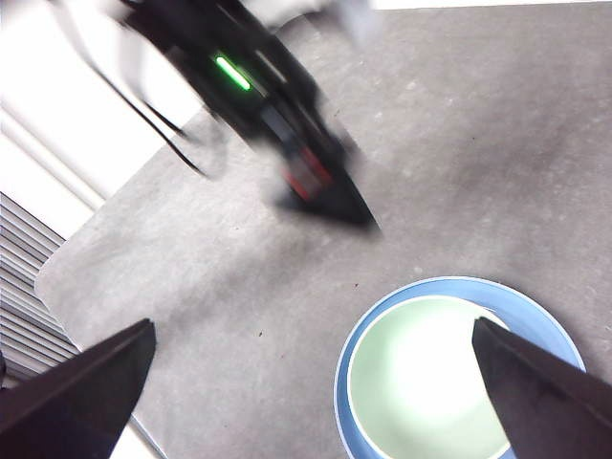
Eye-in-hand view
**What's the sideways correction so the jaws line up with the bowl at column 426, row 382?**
Right by 10.0 centimeters.

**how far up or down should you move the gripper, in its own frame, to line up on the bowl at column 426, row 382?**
Down by 19.5 centimeters.

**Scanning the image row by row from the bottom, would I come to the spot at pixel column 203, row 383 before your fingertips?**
Yes.

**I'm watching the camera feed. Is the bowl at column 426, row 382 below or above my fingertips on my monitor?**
Below.

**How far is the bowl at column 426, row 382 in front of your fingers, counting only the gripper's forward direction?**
~20.4 centimeters.

